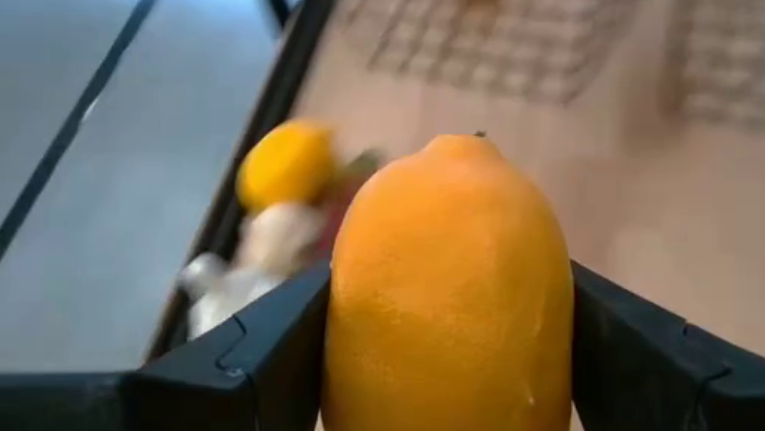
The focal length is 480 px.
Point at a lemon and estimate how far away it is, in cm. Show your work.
Pixel: (445, 291)
Endpoints: (330, 295), (573, 295)
Size in the image = 573 - 330 = 243 px
Real size ≈ 4.2 cm
Distance from the camera = focal length · real size / size in the image = 480 · 4.2 / 243 = 8.3 cm
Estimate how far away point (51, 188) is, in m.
1.516
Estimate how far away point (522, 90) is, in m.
0.351
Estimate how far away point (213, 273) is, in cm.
25.1
